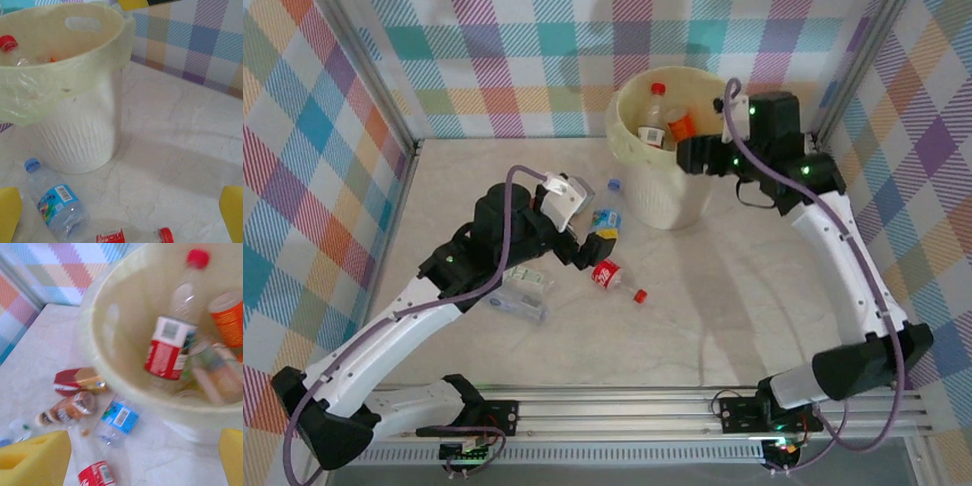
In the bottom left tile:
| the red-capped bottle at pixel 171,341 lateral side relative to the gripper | Right |
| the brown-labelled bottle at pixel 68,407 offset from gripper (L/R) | Left: 17cm |
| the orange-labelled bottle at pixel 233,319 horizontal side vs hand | Right |
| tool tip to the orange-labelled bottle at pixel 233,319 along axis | 24cm |
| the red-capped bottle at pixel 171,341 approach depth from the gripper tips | 21cm |
